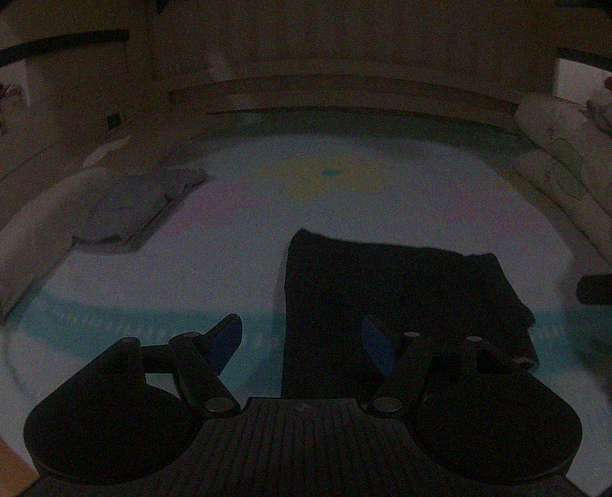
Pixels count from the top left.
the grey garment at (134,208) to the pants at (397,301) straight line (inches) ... 19.7
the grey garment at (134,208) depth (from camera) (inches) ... 19.6
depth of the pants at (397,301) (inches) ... 12.5
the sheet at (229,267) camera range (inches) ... 16.0
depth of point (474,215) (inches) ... 19.9
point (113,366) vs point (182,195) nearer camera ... point (113,366)
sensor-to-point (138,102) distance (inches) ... 37.6
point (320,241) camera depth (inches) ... 15.8
